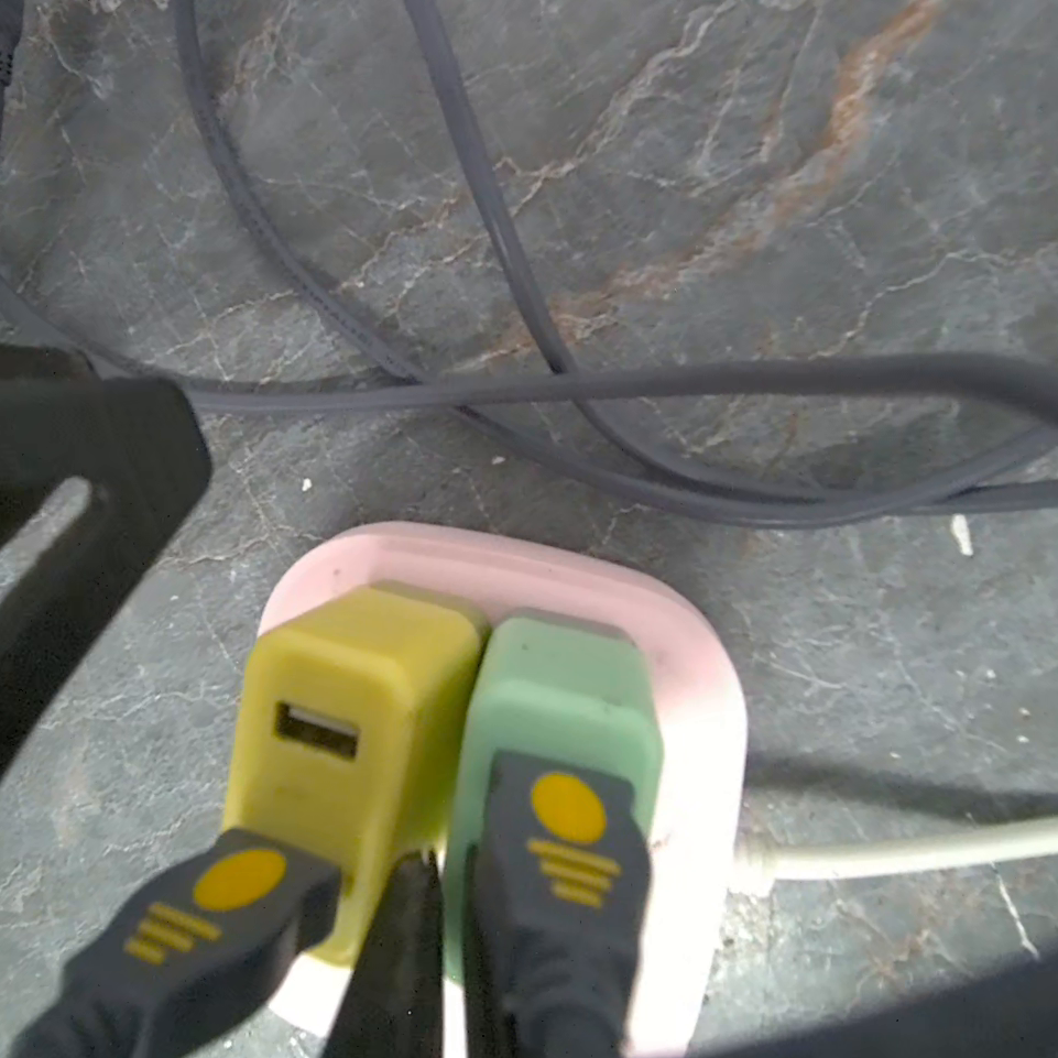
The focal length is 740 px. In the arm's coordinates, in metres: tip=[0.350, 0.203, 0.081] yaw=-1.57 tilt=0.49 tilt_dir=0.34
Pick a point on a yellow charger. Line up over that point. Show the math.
Yellow charger: at (359, 677)
Going straight down, the gripper lands at: (456, 888)
Gap right in the image ~ -0.014 m
Gap up in the image ~ 0.024 m
Image right, in the arm's axes = (cos(yaw), sin(yaw)) = (cos(-1.57), sin(-1.57)) = (0.001, -1.000)
Image up, in the arm's axes = (-sin(yaw), cos(yaw)) = (1.000, 0.001)
Move = gap right * image right + gap up * image up = -0.014 * (0.001, -1.000) + 0.024 * (1.000, 0.001) = (0.024, 0.014) m
New position = tip + move = (0.350, 0.203) + (0.024, 0.014) = (0.374, 0.217) m
Distance to move = sqrt(0.024**2 + 0.014**2) = 0.028 m
Already lined up (within 0.02 m)? 0.028 >= 0.02, so no
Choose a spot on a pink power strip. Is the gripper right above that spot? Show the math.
Pink power strip: at (506, 576)
Going straight down, the gripper lands at: (456, 888)
Gap right in the image ~ 0.001 m
Gap up in the image ~ 0.031 m
Image right, in the arm's axes = (cos(yaw), sin(yaw)) = (cos(-1.57), sin(-1.57)) = (0.001, -1.000)
Image up, in the arm's axes = (-sin(yaw), cos(yaw)) = (1.000, 0.001)
Move = gap right * image right + gap up * image up = 0.001 * (0.001, -1.000) + 0.031 * (1.000, 0.001) = (0.031, -0.001) m
New position = tip + move = (0.350, 0.203) + (0.031, -0.001) = (0.381, 0.202) m
Distance to move = sqrt(0.031**2 + (-0.001)**2) = 0.031 m
Lined up (within 0.02 m)? 0.031 >= 0.02, so no
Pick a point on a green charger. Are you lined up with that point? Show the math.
Green charger: at (565, 705)
Going straight down, the gripper lands at: (456, 888)
Gap right in the image ~ 0.013 m
Gap up in the image ~ 0.022 m
Image right, in the arm's axes = (cos(yaw), sin(yaw)) = (cos(-1.57), sin(-1.57)) = (0.001, -1.000)
Image up, in the arm's axes = (-sin(yaw), cos(yaw)) = (1.000, 0.001)
Move = gap right * image right + gap up * image up = 0.013 * (0.001, -1.000) + 0.022 * (1.000, 0.001) = (0.022, -0.013) m
New position = tip + move = (0.350, 0.203) + (0.022, -0.013) = (0.372, 0.190) m
Distance to move = sqrt(0.022**2 + (-0.013)**2) = 0.026 m
Lined up (within 0.02 m)? 0.026 >= 0.02, so no
